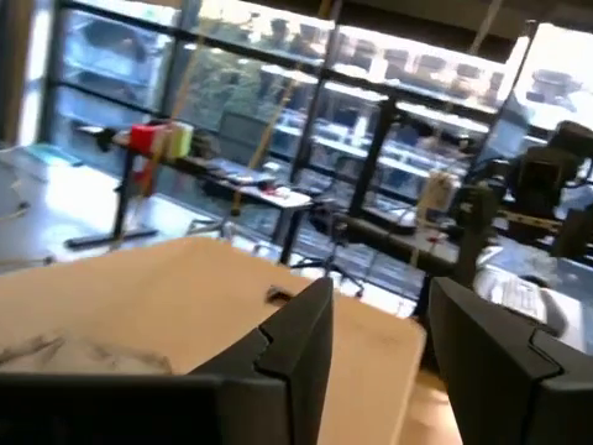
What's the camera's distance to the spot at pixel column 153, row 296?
Roughly 0.476 m.
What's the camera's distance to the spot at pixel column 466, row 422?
Roughly 0.077 m.
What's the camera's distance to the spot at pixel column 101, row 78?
Roughly 4.011 m.
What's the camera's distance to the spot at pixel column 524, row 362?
Roughly 0.058 m.
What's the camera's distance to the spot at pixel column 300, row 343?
Roughly 0.068 m.
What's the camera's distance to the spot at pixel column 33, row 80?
Roughly 4.001 m.
